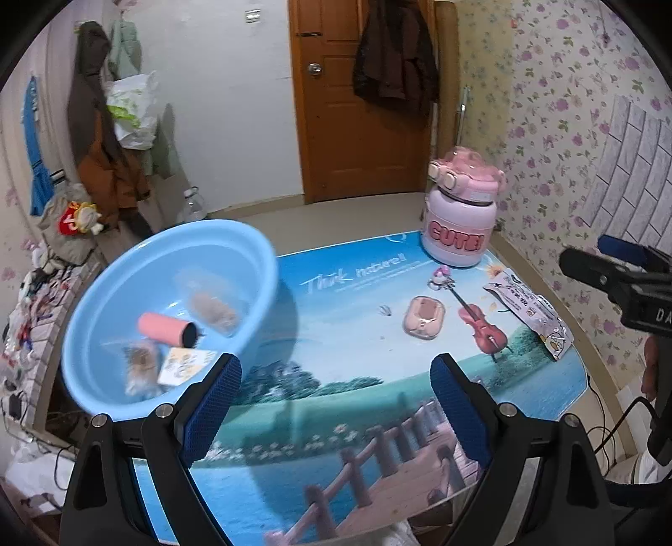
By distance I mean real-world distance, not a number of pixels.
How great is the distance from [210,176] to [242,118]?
1.354 feet

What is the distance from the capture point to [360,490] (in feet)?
0.51

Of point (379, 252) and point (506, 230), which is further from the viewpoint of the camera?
point (506, 230)

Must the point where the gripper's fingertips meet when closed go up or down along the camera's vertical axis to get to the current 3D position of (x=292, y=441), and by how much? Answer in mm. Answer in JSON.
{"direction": "down", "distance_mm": 99}

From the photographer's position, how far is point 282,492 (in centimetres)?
15.4

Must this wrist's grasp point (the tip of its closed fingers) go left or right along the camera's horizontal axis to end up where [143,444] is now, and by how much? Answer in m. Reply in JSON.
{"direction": "left", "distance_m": 0.053}

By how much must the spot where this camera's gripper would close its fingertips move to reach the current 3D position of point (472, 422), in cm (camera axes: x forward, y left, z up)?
(-6.6, -4.4, -0.9)

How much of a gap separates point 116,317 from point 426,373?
361mm

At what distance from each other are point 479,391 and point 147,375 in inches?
10.74

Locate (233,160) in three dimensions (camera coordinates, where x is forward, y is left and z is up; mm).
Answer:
(1339, 613, 746)

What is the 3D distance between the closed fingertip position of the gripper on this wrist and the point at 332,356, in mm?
128

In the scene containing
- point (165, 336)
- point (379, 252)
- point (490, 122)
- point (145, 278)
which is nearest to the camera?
point (165, 336)

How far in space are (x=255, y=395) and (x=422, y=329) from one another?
17.7 centimetres

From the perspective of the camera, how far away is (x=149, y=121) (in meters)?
0.70

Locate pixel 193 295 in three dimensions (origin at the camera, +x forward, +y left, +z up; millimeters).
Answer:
(297, 183, -14)

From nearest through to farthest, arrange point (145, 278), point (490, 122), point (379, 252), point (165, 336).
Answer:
point (165, 336) < point (145, 278) < point (379, 252) < point (490, 122)

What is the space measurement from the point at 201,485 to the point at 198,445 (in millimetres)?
168

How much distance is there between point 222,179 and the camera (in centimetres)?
139.5

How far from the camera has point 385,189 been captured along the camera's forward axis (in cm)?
170.9

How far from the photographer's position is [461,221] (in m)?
0.29

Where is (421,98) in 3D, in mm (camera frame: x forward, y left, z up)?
(1150, -495, 1075)

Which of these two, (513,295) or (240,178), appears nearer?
(513,295)

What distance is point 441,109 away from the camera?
49.09 inches

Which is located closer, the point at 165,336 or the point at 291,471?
the point at 291,471

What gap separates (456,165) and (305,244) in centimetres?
111.2

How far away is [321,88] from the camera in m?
1.15

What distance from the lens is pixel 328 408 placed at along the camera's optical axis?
0.21 metres
